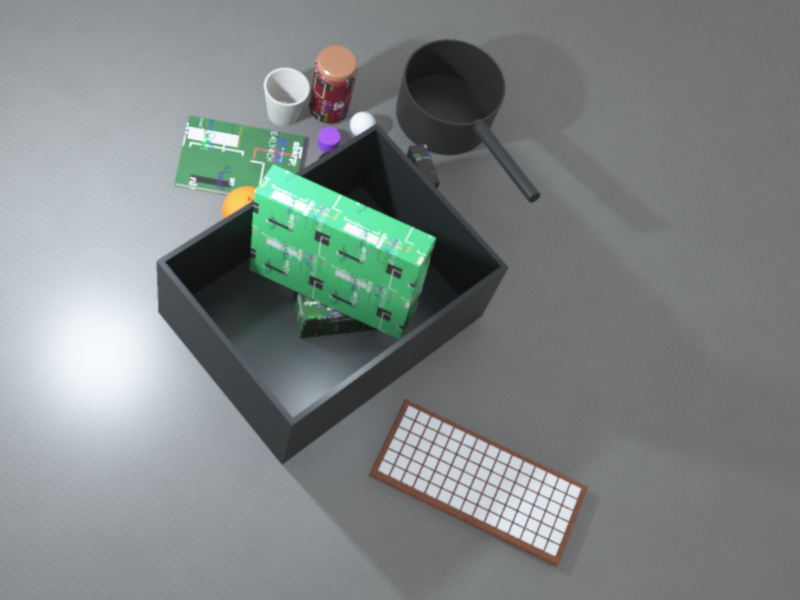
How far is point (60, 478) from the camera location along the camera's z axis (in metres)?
1.647

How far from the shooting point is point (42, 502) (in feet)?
5.344

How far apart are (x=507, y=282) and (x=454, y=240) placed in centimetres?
16.1

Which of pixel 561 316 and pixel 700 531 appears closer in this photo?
pixel 700 531

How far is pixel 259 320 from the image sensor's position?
1.797m

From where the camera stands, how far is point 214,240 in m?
1.689

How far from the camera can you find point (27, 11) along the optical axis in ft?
6.463

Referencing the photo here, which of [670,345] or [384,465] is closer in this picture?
[384,465]

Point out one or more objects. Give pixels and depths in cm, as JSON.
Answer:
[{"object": "keyboard", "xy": [479, 482], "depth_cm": 172.9}, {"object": "ball", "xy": [361, 122], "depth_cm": 193.7}]

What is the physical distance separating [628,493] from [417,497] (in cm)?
32.5

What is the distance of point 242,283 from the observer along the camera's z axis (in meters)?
1.818

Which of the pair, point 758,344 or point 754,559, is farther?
point 758,344

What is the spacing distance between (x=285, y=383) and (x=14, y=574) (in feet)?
1.500

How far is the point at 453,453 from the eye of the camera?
1.745 meters

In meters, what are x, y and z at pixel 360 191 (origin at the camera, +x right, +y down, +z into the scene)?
(-0.064, -0.176, 1.924)

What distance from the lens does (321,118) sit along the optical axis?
195.7cm

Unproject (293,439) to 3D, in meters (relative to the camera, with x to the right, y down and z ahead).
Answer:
(-0.146, 0.192, 1.629)

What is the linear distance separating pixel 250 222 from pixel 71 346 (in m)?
0.319
